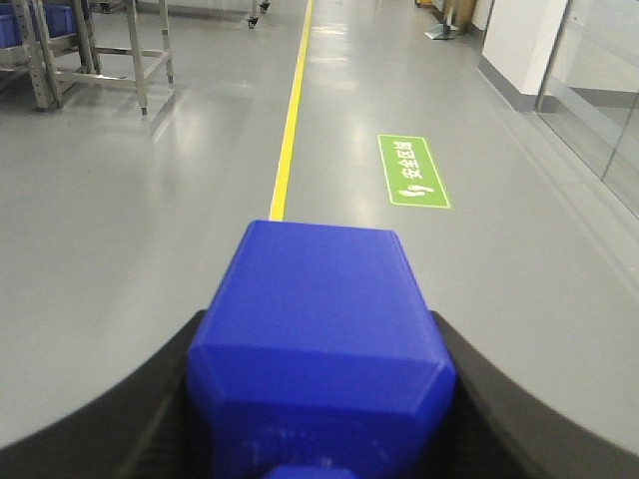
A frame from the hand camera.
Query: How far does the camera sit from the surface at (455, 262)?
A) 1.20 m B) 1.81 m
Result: B) 1.81 m
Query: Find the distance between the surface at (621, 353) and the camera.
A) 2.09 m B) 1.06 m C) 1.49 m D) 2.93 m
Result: C) 1.49 m
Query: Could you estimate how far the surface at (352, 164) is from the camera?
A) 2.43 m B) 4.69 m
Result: A) 2.43 m
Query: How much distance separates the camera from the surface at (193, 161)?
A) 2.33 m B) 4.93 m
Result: A) 2.33 m
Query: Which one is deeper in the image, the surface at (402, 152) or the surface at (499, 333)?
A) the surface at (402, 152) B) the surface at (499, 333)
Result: A) the surface at (402, 152)
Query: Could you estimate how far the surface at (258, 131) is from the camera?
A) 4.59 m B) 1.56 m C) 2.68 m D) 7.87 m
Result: C) 2.68 m
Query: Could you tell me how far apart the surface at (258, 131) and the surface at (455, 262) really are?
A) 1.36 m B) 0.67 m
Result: A) 1.36 m
